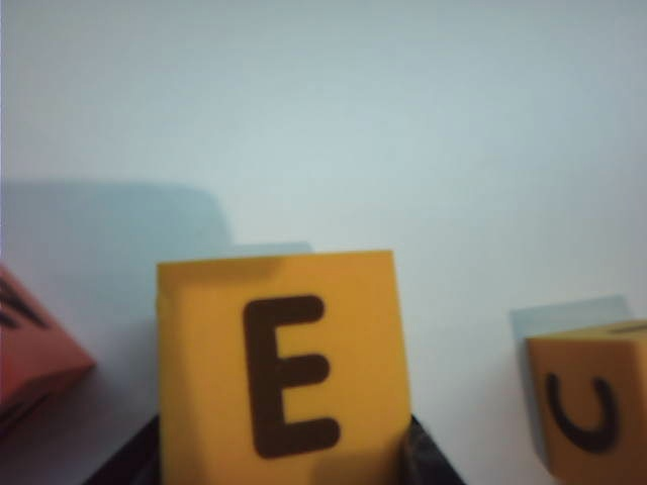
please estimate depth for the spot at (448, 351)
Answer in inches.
6.5 inches.

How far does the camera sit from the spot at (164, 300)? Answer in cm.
8.7 centimetres.

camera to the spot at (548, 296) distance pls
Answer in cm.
17.5 centimetres.

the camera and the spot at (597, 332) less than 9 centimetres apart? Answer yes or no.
No.

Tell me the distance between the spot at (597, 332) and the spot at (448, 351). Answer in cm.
4.8 centimetres.

